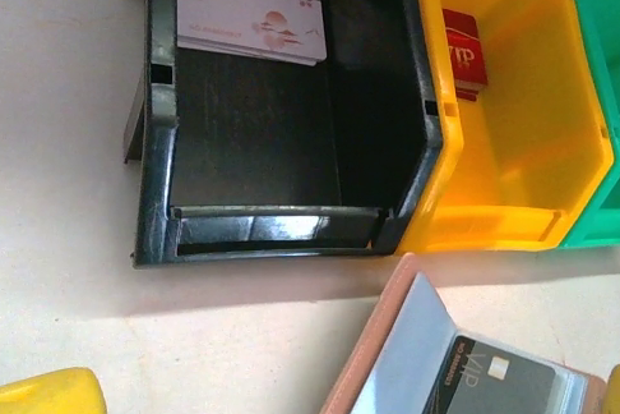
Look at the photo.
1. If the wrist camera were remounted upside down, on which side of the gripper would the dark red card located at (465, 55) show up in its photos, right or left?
Left
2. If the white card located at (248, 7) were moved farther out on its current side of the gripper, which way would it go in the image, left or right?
Left
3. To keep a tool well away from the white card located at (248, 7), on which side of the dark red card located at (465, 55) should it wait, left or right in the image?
Right
